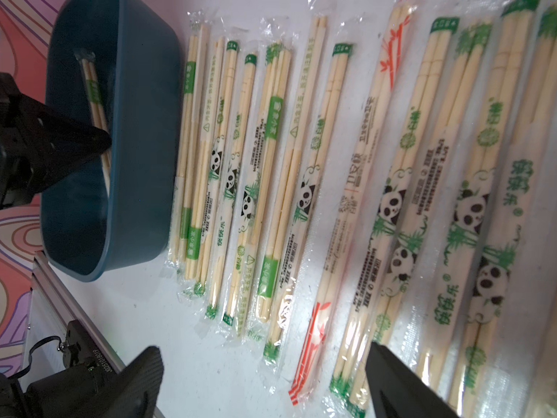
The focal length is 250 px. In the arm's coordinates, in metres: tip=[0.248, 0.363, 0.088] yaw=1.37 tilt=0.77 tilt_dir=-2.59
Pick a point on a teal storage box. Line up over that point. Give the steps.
Teal storage box: at (78, 241)
Where the gripper would land: (332, 314)
Offset right in the image ≈ -0.301 m
Offset up in the image ≈ 0.037 m
Image right, in the arm's axes = (cos(yaw), sin(yaw)) = (cos(1.37), sin(1.37)) = (0.199, 0.980)
Image up, in the arm's axes = (-sin(yaw), cos(yaw)) = (-0.980, 0.199)
Move = offset right × image right + offset up × image up = -0.301 × (0.199, 0.980) + 0.037 × (-0.980, 0.199) = (-0.096, -0.288) m
Goal = tip + move = (0.248, 0.363) + (-0.096, -0.288) = (0.152, 0.075) m
Length of the move = √((-0.096)² + (-0.288)²) = 0.304 m
Lined up before moving (within 0.02 m)? 0.304 ≥ 0.02, so no
